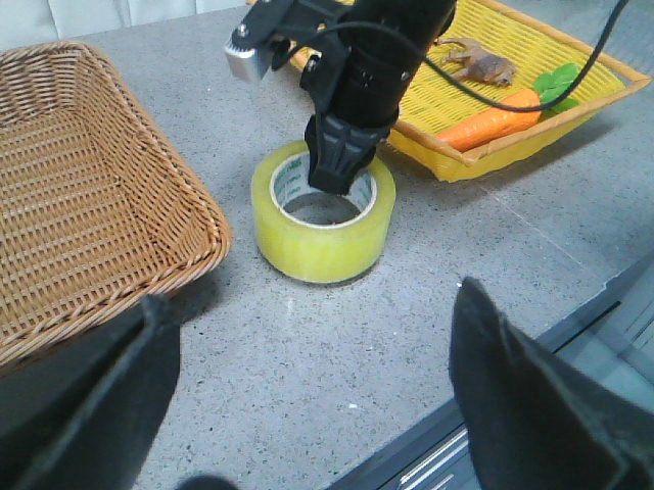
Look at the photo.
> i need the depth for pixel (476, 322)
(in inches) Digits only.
3.9
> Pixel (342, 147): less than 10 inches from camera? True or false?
false
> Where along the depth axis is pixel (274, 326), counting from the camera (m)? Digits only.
0.368
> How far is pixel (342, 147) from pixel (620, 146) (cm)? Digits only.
38.2
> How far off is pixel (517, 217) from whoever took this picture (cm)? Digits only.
46.7
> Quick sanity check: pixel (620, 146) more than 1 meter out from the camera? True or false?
false
